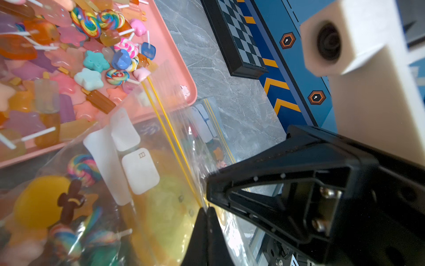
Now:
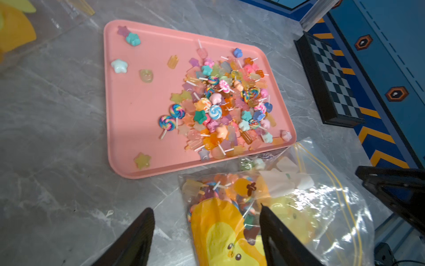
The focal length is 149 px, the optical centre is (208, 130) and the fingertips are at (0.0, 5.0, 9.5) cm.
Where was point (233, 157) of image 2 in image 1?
[51, 147]
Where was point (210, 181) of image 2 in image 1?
out of view
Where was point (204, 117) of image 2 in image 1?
out of view
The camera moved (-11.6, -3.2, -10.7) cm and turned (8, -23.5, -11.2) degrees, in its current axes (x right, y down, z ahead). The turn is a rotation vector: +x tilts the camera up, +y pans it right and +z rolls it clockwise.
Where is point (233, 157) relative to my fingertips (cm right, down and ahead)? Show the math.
In image 1: (51, 147)
Lens distortion: small
Corrected for the turn = (51, 147) rotated by (-8, 23.5, 11.2) degrees = (142, 143)
Shift in x = 142 - 233 = -91 px
Pixels from centre = 142 - 208 = -66 px
Depth = (focal length · move right - pixels from centre · move ahead) / shift = (149 · (-11.6) - (-66) · (-10.7)) / (-91) = (-1728.4 - 706.2) / (-91) = -2434.6 / (-91) = 26.8 cm
Right of the camera ≈ 4.5 cm
Down from the camera ≈ 4.5 cm
From the fingertips = (right, down, depth) - fingertips = (4.5, 4.5, 26.8) - (0.0, 5.0, 9.5) = (4.5, -0.5, 17.3) cm
Between the fingers? no
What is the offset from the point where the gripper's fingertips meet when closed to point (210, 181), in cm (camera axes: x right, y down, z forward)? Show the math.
In image 1: out of view, so can't triangulate
Depth ≈ 22.3 cm
Right of the camera ≈ 0.4 cm
Down from the camera ≈ 7.2 cm
From the fingertips = (right, down, depth) - fingertips = (0.4, 7.2, 22.3) - (0.0, 5.0, 9.5) = (0.4, 2.2, 12.8) cm
Between the fingers? no
